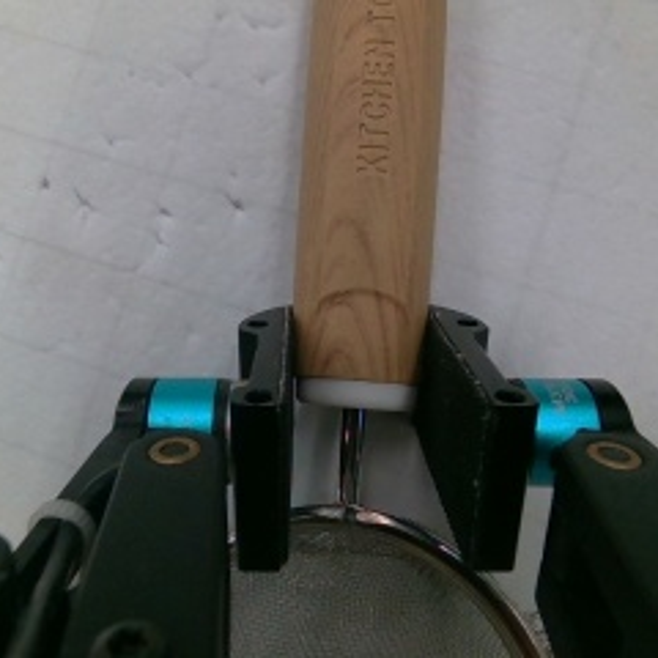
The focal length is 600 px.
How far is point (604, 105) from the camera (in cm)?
11.0
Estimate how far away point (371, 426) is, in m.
0.10
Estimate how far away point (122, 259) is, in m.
0.11
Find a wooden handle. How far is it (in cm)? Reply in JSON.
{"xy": [376, 37], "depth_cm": 8.4}
